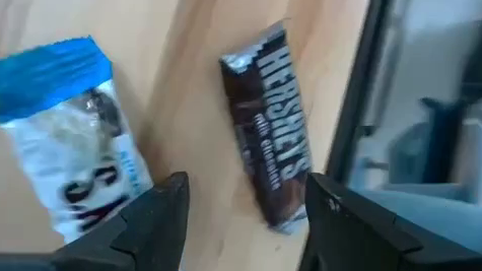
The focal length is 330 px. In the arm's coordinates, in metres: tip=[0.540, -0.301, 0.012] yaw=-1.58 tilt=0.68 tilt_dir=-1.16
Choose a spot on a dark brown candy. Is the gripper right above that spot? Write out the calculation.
Dark brown candy: pixel (260, 80)
Spot straight below the gripper: (219, 180)
Gap right in the picture ≈ 0.010 m
Gap up in the picture ≈ 0.037 m
Picture right, in the arm's axes = (cos(yaw), sin(yaw)) = (cos(-1.58), sin(-1.58)) = (-0.009, -1.000)
Picture up, in the arm's axes = (-sin(yaw), cos(yaw)) = (1.000, -0.009)
Move = gap right × picture right + gap up × picture up = 0.010 × (-0.009, -1.000) + 0.037 × (1.000, -0.009) = (0.037, -0.010) m
Goal = tip + move = (0.540, -0.301) + (0.037, -0.010) = (0.577, -0.311) m
Distance to move = √(0.037² + (-0.010)²) = 0.038 m
Lined up (within 0.02 m)? 0.038 ≥ 0.02, so no
